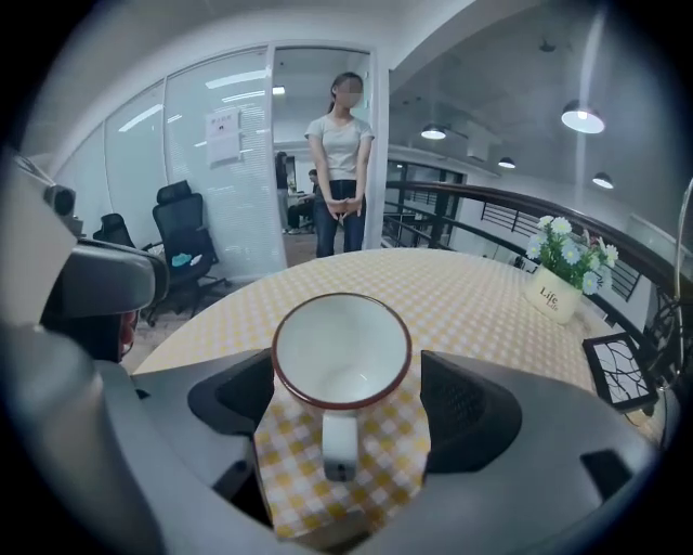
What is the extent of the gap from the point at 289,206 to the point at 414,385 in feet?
11.998

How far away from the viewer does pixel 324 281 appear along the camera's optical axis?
11.69 inches

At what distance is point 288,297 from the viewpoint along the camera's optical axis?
25.7 centimetres

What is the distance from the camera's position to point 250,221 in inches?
54.46

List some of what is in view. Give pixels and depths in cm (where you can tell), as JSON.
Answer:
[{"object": "person", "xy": [341, 153], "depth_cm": 83.4}, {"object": "flower pot", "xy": [558, 292]}, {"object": "cup", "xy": [341, 359]}]

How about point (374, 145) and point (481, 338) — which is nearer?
point (481, 338)

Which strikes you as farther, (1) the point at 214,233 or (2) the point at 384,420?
(1) the point at 214,233

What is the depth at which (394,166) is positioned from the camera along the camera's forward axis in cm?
394.0

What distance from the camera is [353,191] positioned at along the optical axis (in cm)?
95.1

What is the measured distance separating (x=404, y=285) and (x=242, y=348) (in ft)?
0.877

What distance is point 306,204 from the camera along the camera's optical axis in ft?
10.353

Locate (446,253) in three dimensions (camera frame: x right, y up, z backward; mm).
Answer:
(276, 59, -417)

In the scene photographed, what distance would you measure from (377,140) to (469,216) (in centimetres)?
497.2

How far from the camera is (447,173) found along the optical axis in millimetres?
4240

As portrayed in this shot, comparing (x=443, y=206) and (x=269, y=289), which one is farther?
(x=443, y=206)

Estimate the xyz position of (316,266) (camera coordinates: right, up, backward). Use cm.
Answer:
(-6.7, 1.8, -34.7)

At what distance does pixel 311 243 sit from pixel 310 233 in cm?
58.6

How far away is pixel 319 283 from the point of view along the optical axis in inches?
11.47
